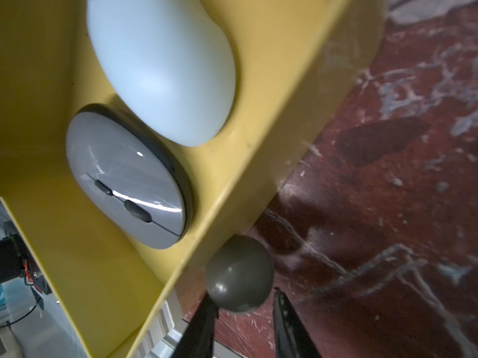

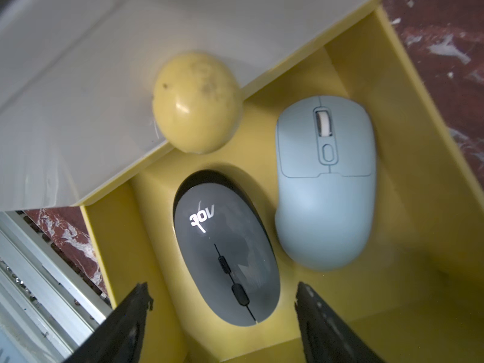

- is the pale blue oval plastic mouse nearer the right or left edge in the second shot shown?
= right
